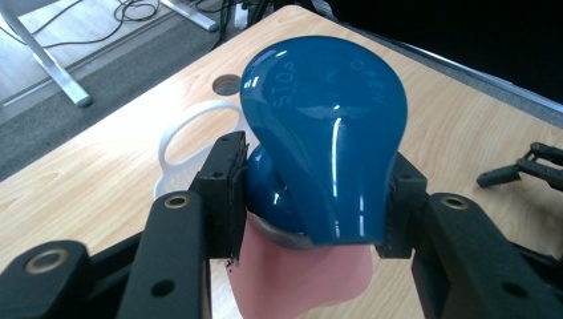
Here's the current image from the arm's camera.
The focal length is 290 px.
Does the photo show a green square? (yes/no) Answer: no
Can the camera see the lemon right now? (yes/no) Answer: no
Which of these is closer to the viewer: pixel (221, 122) or the glossy blue cap? Answer: the glossy blue cap
